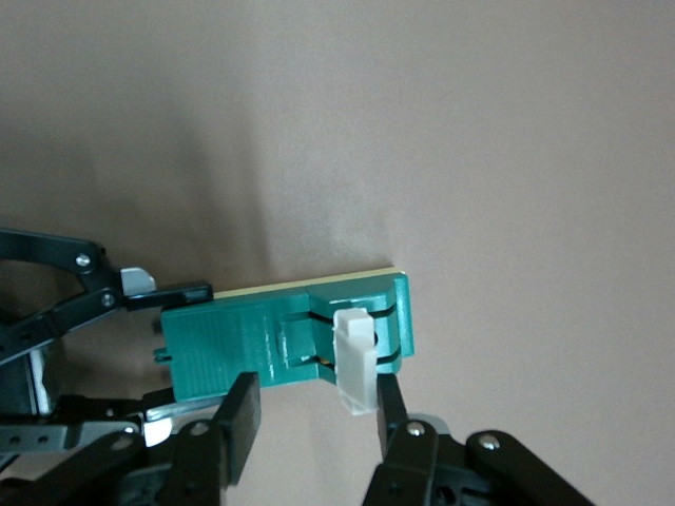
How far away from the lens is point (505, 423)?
0.26 metres

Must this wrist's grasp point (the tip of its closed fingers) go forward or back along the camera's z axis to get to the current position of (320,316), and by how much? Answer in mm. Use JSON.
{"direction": "forward", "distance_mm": 27}

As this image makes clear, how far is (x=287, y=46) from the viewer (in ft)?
0.68

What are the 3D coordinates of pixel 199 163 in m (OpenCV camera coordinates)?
(-0.071, -0.046, 0.206)

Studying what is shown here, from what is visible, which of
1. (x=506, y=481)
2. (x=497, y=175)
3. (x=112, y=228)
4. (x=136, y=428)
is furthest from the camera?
(x=497, y=175)

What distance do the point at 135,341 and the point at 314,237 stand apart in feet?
0.35

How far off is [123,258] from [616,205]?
0.29 m

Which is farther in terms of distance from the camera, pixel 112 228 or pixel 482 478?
pixel 112 228

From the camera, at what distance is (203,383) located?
0.19 meters

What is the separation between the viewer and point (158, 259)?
0.680 feet

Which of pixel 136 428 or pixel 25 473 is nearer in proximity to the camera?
pixel 136 428

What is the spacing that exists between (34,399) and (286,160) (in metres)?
0.15

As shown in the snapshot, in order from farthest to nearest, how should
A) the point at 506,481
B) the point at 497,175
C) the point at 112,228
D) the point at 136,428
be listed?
1. the point at 497,175
2. the point at 112,228
3. the point at 136,428
4. the point at 506,481

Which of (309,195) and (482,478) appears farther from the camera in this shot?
(309,195)

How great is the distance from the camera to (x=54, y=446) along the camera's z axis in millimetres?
165

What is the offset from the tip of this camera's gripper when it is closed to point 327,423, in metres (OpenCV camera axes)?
(0.003, 0.037, 0.071)

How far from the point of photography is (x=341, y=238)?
0.22 meters

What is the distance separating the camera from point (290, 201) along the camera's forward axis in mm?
216

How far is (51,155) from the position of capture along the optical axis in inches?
7.60

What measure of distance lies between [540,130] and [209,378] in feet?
0.74

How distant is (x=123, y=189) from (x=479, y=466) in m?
0.19

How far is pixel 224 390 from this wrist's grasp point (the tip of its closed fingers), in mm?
52

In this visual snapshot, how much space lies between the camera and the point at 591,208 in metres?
0.25

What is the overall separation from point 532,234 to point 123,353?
238 mm

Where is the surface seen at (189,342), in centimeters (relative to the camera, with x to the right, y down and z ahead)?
(-6.9, 4.0, 18.6)

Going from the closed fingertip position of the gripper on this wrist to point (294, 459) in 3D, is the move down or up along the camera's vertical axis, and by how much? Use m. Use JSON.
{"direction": "down", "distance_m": 0.058}

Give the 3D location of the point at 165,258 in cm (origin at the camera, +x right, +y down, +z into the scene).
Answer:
(-8.9, 0.2, 20.8)
